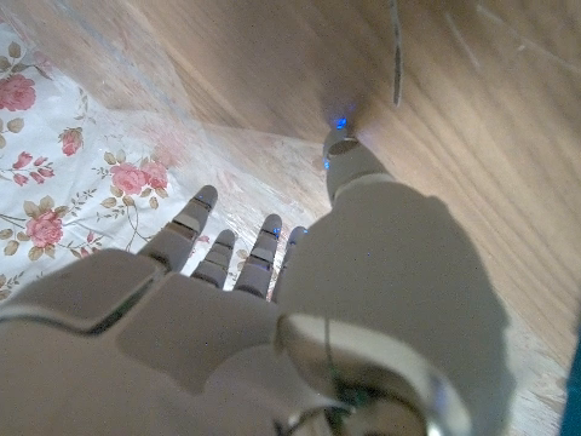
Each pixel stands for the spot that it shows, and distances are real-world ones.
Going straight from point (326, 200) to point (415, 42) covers 13 cm.
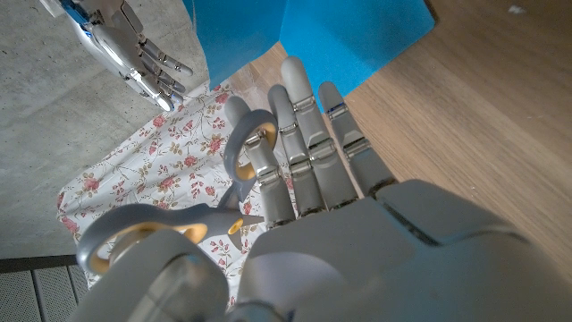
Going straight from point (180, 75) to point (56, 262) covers 150 cm.
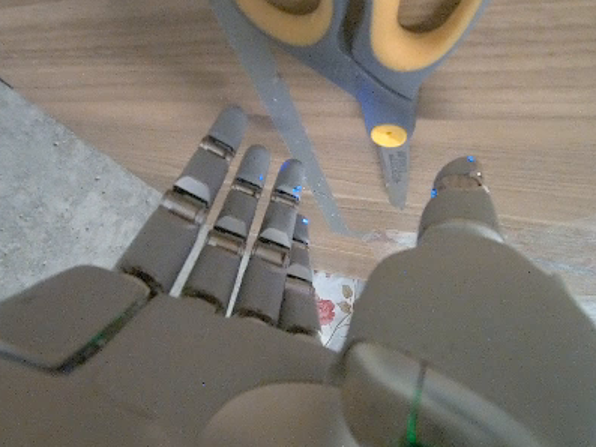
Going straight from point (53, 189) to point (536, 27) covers 34 cm.
